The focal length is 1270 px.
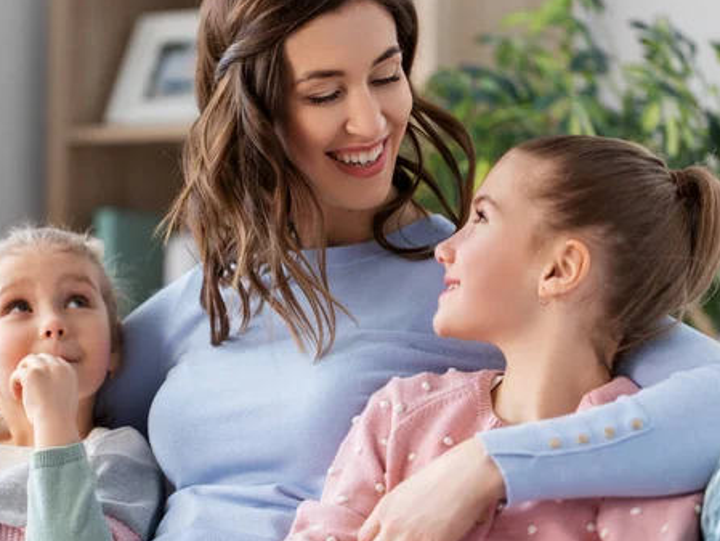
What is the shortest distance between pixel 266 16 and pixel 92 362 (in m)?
0.46

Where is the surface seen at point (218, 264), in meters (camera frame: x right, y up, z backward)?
(-0.17, 0.01, -1.55)

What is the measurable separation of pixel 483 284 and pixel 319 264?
29 centimetres

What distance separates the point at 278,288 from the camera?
1.48 meters

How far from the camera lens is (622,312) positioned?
125 centimetres

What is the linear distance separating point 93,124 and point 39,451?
2.10 m

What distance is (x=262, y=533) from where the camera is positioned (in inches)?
52.9

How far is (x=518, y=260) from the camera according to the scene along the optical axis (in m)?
1.26

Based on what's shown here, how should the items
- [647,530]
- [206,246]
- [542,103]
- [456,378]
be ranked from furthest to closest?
[542,103] > [206,246] > [456,378] > [647,530]

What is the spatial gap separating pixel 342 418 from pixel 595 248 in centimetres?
33

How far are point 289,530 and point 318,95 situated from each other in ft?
1.58

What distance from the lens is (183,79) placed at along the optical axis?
10.5 ft

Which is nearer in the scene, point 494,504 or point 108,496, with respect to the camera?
point 494,504

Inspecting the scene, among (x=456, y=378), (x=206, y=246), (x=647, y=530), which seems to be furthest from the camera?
(x=206, y=246)

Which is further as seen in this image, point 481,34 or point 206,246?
point 481,34

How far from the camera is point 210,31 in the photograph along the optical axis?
1.51 meters

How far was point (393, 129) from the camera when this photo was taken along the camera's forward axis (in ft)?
4.85

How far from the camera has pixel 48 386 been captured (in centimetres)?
138

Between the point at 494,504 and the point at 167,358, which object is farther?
the point at 167,358

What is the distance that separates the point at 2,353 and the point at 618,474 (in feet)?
2.47

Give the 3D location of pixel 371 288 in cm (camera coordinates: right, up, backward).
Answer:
(1, -2, -148)

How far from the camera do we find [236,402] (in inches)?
56.5

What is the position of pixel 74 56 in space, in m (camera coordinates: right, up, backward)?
(-0.73, 0.54, -3.22)
